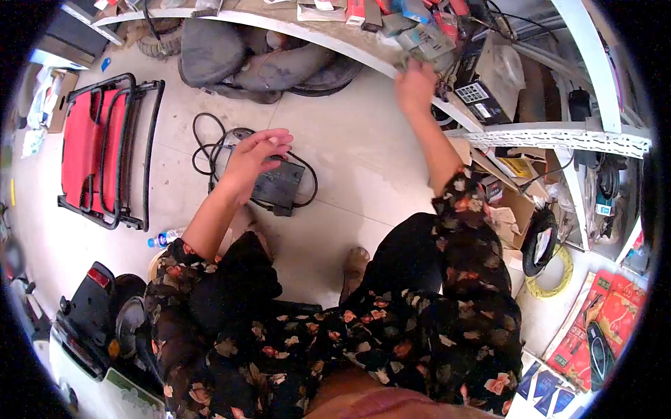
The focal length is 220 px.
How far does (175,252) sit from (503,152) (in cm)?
88.2

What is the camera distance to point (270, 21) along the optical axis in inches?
12.89

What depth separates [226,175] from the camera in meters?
0.28

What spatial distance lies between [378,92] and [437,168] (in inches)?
17.52

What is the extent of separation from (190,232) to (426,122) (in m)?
0.42

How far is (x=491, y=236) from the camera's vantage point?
0.26m

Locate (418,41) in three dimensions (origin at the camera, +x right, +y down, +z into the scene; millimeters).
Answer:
(196, -352, 342)

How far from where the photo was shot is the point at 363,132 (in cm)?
68.5

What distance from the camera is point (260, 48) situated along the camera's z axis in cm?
48.4

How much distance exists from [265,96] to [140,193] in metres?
0.47

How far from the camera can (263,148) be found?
302mm

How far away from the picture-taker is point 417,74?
329 millimetres

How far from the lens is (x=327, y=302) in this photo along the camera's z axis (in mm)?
734

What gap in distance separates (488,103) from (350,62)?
16.49 inches

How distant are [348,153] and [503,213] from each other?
70.3 cm

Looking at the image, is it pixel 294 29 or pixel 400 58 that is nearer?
pixel 294 29

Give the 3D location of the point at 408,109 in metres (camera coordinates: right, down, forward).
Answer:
(0.142, -0.165, 0.339)

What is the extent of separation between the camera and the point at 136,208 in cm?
46.5

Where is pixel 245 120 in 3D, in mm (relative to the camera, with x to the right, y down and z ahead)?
(-258, -255, 596)
